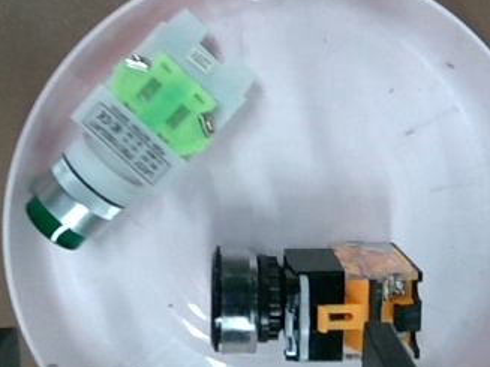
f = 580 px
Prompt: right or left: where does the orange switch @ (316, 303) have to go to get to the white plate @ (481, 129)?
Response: Right

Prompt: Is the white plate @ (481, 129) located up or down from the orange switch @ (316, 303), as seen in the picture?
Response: Up

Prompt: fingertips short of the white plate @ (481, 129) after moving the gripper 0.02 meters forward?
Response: Yes

